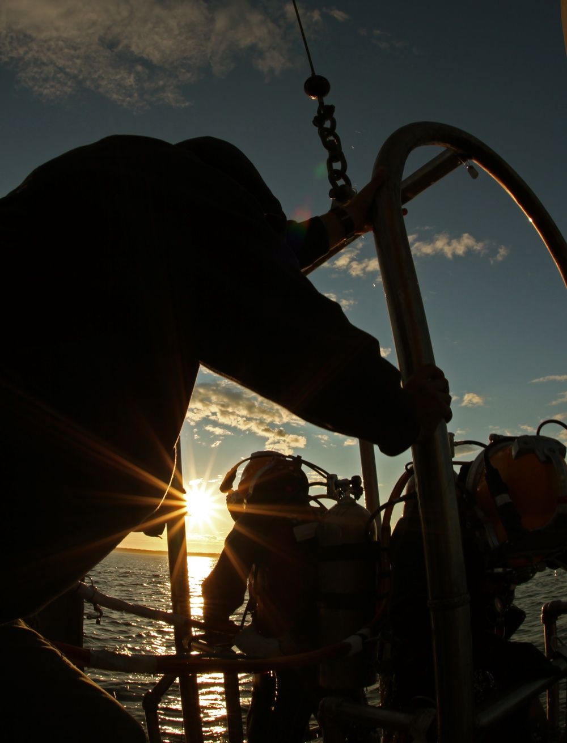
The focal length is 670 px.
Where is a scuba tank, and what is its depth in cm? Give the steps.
Pixel: (346, 588)
Edge pixels: (345, 688), (346, 492)
Size in the image = sqrt((346 - 345)^2 + (688 - 492)^2) = 196 px
Actual size ≈ 66.1 cm
Distance = focal length * actual size / size in the image = 670 * 66.1 / 196 = 226.0 cm
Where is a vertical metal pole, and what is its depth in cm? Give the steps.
Pixel: (370, 480)
Edge pixels: (363, 438), (379, 538)
Size in the image = sqrt((379 - 363)^2 + (538 - 438)^2) = 101 px
Actual size ≈ 43.6 cm
Distance = focal length * actual size / size in the image = 670 * 43.6 / 101 = 289.2 cm
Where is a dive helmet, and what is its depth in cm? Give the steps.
Pixel: (266, 482)
Edge pixels: (221, 492), (305, 473)
Size in the image = sqrt((305 - 221)^2 + (492 - 473)^2) = 86 px
Actual size ≈ 36.7 cm
Distance = focal length * actual size / size in the image = 670 * 36.7 / 86 = 285.9 cm
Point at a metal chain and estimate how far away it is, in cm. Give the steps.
Pixel: (334, 155)
Edge pixels: (320, 98), (344, 203)
Size in the image = sqrt((344 - 320)^2 + (203 - 98)^2) = 108 px
Actual size ≈ 39.1 cm
Distance = focal length * actual size / size in the image = 670 * 39.1 / 108 = 242.6 cm
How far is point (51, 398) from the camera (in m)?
1.235
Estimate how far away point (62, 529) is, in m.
1.254
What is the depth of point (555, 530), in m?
1.856
